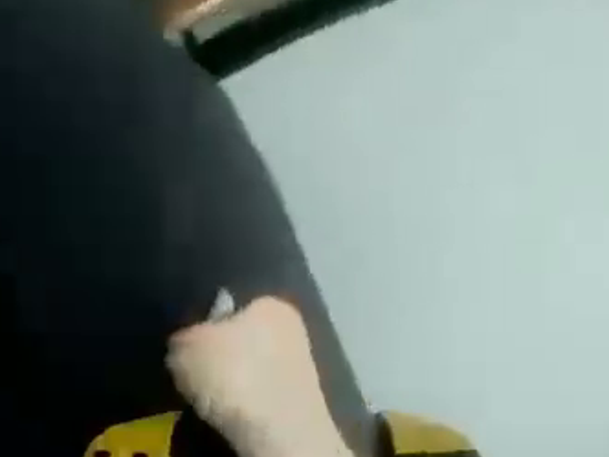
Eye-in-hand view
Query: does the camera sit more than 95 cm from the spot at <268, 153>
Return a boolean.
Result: False
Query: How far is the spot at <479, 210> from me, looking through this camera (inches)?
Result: 21.6 in
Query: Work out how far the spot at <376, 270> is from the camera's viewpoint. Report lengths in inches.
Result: 22.5 in
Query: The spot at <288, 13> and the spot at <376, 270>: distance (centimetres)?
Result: 45.7 cm
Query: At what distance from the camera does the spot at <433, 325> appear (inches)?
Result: 21.6 in
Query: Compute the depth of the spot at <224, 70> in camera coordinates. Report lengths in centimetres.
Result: 63.7 cm
